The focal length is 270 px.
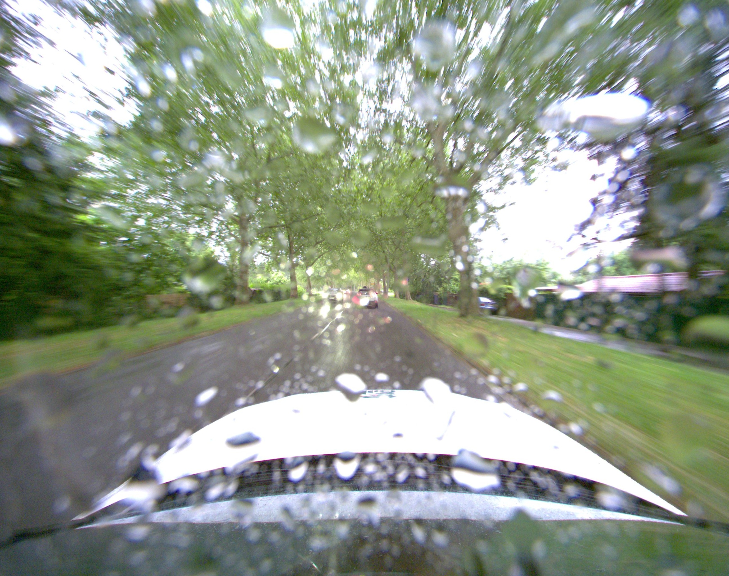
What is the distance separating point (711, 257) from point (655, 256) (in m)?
4.18

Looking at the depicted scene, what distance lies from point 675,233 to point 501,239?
9448 millimetres

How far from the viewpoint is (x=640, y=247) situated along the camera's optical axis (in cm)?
1422

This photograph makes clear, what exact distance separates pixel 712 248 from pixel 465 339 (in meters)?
7.27

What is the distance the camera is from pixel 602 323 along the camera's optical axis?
12.0m

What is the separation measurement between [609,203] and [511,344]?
416 inches

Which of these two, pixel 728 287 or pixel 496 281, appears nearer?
pixel 728 287

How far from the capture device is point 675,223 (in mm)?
7280

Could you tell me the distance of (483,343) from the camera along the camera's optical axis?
21.5ft

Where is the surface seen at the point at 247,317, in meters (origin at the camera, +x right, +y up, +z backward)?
(-5.73, -1.47, -12.83)

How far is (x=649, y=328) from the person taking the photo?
1043 cm

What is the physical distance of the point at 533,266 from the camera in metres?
25.3

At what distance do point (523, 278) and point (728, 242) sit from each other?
23.3m

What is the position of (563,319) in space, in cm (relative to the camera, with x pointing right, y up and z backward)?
(1075, -183, -1514)

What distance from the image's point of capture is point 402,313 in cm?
1605

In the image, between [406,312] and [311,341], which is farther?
[406,312]

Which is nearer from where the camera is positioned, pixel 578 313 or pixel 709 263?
pixel 709 263

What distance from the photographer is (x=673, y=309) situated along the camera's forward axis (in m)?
9.62

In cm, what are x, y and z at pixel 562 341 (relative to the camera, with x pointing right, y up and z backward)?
(538, -153, -761)

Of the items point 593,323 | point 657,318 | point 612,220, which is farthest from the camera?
point 612,220

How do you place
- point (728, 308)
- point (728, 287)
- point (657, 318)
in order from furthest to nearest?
point (657, 318)
point (728, 308)
point (728, 287)

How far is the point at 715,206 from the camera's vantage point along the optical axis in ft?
22.9

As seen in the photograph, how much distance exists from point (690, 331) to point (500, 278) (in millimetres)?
18214
